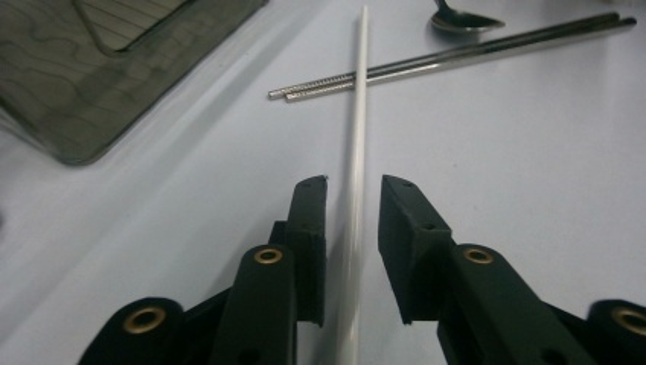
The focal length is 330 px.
Tell me whether point column 372, row 326 is closer to the camera than the stick at column 354, row 152. True or false?

true

What's the spatial distance between the stick at column 354, row 152 and point column 243, row 41 (centimeters)?

around 9.1cm

checking depth order, point column 602, row 169 or point column 625, row 285 nearer the camera?

point column 625, row 285

Give the depth of point column 168, row 61 relative to the camera. Report lengths in centimeters.

around 14.6cm

What's the as-the-crow-flies distance from point column 372, row 326 to point column 602, row 169 (centimeters)?

around 13.7cm

Compute the depth of point column 439, row 283 in camera coordinates. Report lengths in centimeters.

around 7.4cm

